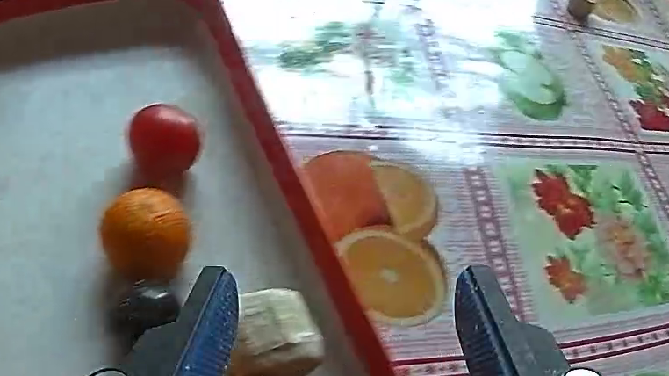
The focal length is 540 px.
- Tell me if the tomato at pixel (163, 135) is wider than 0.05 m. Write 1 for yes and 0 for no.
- 0
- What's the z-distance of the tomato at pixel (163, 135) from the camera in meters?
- 0.214 m.
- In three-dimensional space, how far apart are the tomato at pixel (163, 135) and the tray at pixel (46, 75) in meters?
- 0.098 m.
